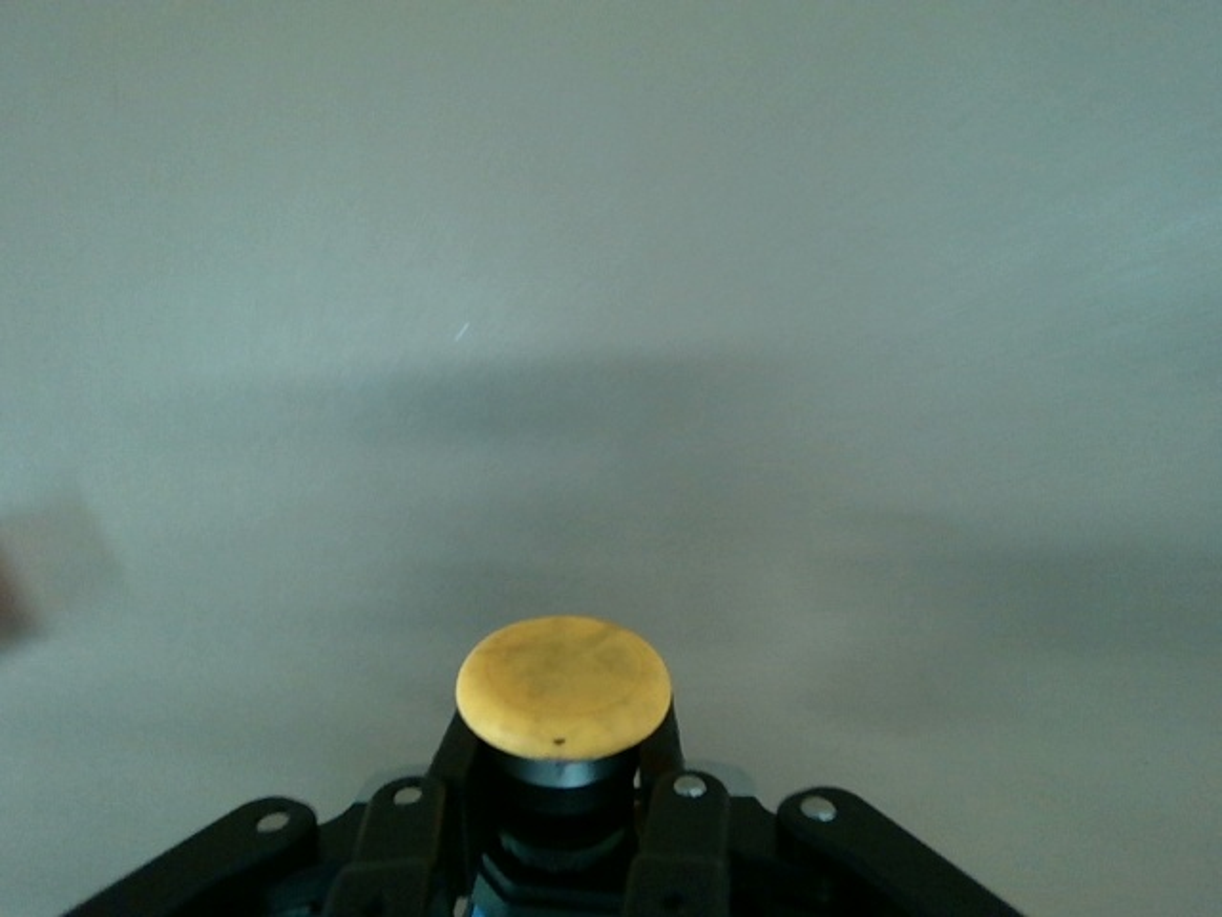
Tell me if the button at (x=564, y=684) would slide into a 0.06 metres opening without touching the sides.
Yep.
